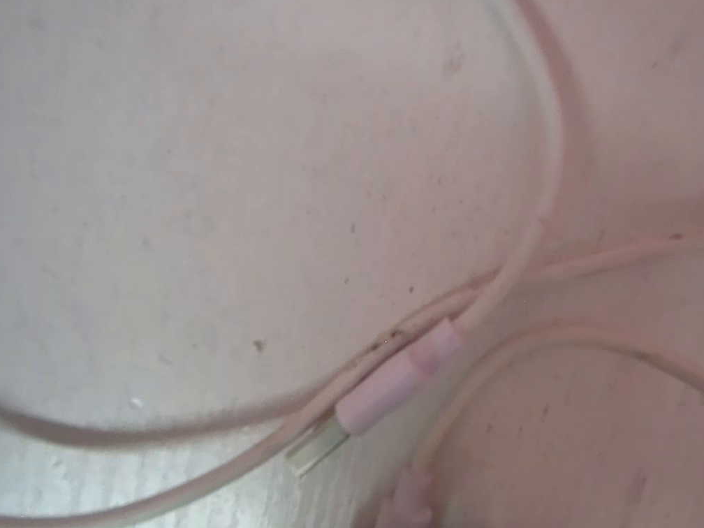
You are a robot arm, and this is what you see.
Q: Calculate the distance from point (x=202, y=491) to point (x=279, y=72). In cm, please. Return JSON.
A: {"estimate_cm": 7.5}
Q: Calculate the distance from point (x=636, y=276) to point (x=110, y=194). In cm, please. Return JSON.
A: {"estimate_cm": 9.7}
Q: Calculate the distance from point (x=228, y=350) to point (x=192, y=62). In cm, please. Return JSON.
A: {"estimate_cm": 4.7}
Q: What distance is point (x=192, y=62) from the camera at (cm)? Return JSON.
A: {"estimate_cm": 8.8}
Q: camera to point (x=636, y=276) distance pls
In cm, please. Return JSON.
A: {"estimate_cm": 8.2}
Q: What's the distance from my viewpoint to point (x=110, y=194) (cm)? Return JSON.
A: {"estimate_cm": 9.2}
